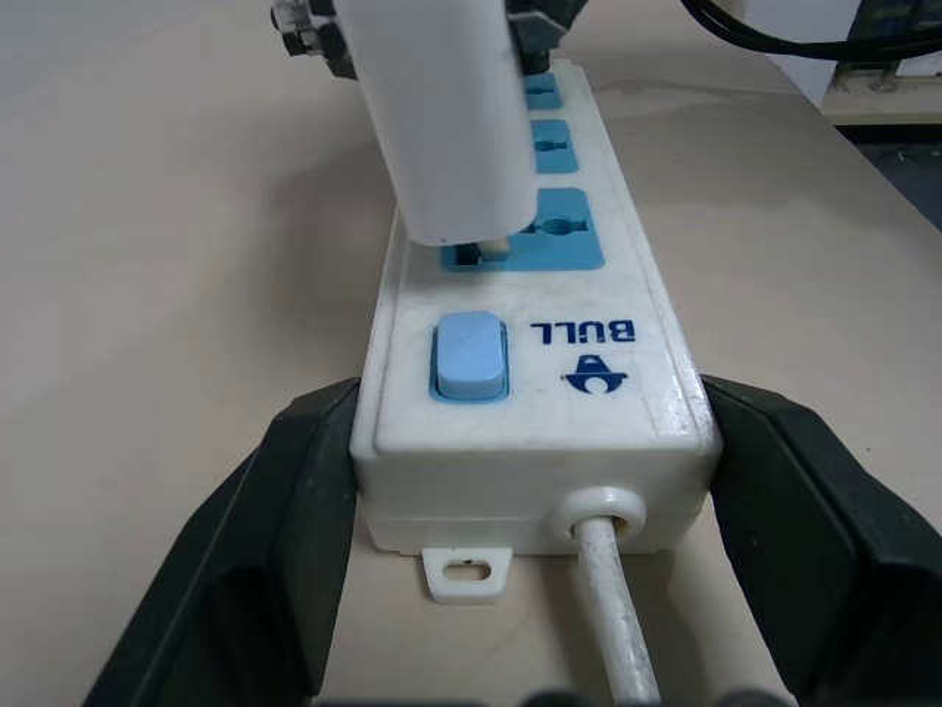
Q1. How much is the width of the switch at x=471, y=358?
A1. Approximately 1.2 cm.

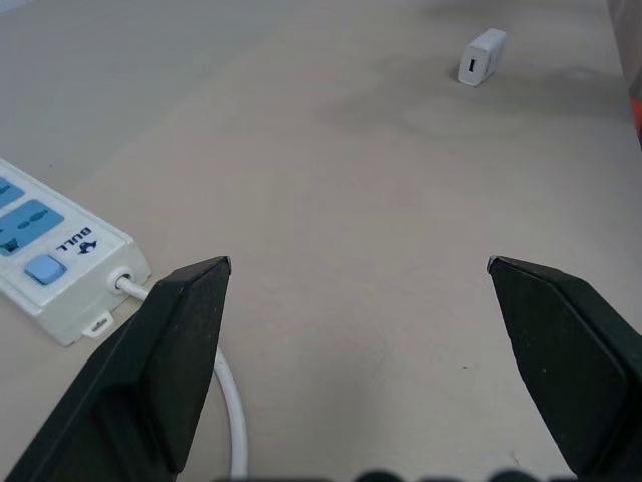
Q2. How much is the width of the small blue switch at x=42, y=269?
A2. Approximately 1.2 cm.

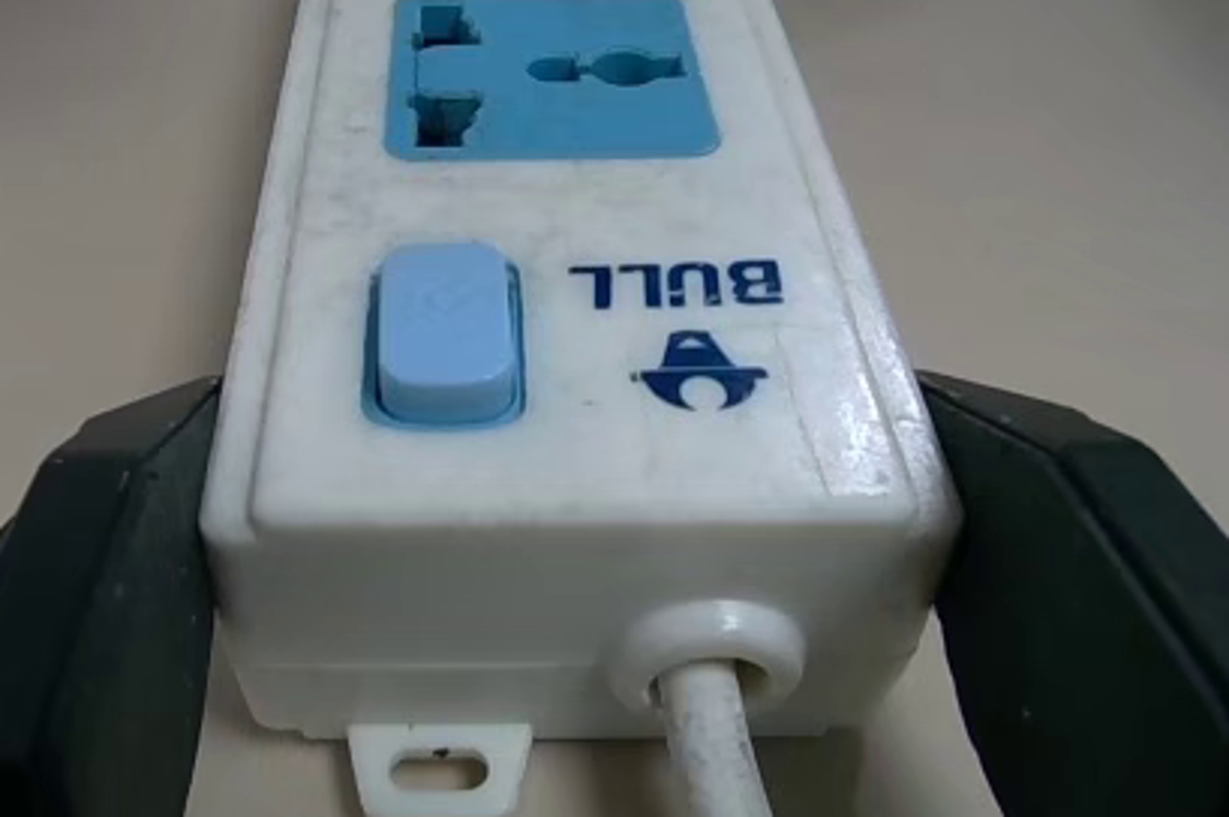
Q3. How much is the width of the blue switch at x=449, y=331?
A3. Approximately 1.2 cm.

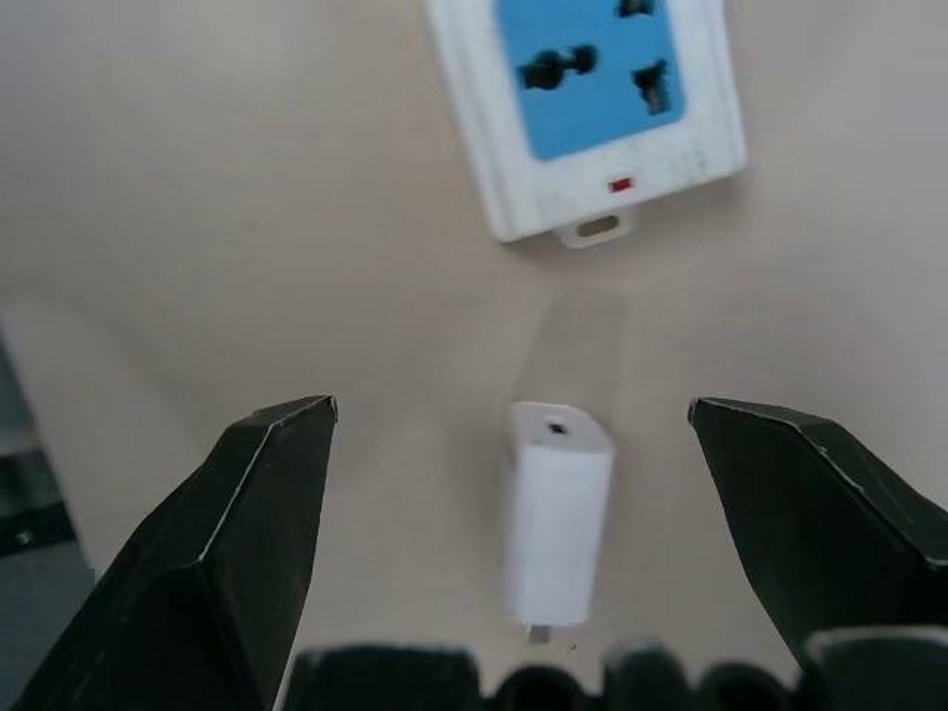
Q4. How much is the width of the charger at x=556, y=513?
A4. Approximately 2.4 cm.

